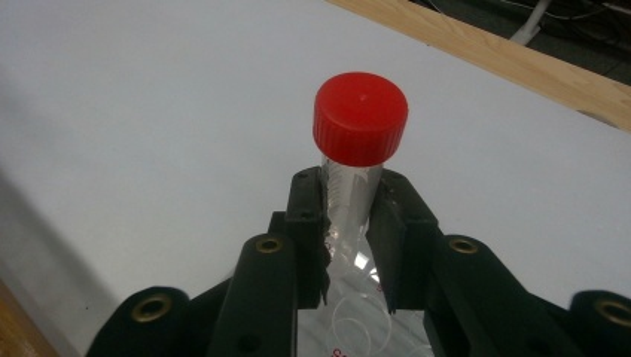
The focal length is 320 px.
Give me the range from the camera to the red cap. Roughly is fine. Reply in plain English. The depth is 6 centimeters.
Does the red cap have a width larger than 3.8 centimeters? no
